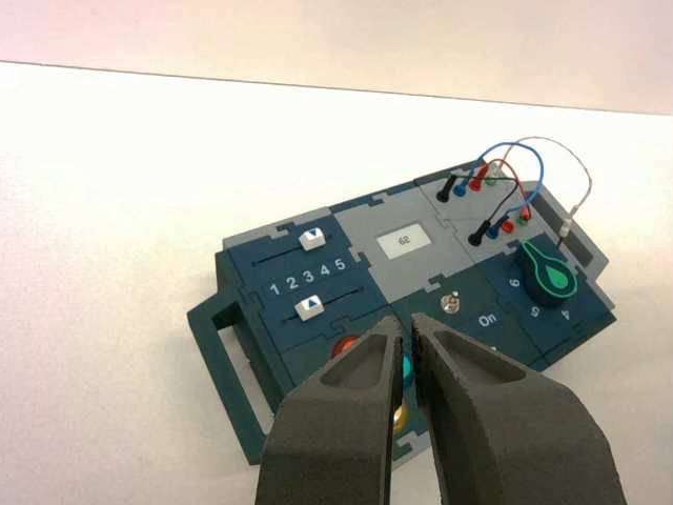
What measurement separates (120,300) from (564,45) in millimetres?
651

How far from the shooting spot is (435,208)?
0.447 m

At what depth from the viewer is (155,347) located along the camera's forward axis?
0.414 meters

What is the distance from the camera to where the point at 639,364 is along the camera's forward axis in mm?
492

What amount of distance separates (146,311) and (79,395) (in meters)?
0.084

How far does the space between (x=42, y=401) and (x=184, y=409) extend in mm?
107

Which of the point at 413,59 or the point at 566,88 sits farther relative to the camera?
the point at 566,88

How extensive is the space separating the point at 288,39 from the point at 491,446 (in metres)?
0.586

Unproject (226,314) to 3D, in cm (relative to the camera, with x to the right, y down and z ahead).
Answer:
(-8.3, 4.7, 35.7)

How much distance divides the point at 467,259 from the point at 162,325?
0.286 metres

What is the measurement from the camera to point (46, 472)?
1.157 ft

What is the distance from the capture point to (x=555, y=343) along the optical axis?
0.386m

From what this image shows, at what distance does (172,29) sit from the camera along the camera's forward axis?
54.3 centimetres

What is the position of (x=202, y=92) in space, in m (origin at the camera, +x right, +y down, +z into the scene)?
(-0.167, -0.203, 0.591)

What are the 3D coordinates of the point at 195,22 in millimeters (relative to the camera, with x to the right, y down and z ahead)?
(-161, -265, 539)

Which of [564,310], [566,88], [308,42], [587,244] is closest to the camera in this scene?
[564,310]

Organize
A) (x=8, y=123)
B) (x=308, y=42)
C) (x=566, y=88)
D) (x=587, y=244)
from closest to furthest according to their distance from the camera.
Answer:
1. (x=587, y=244)
2. (x=8, y=123)
3. (x=308, y=42)
4. (x=566, y=88)

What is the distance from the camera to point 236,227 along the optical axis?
1.619ft

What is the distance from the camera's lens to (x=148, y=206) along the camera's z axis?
489 millimetres

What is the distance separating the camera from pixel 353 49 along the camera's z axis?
1.945 feet

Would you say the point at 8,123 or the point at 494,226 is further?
the point at 8,123

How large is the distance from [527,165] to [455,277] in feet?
1.008

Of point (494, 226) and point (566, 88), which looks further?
point (566, 88)
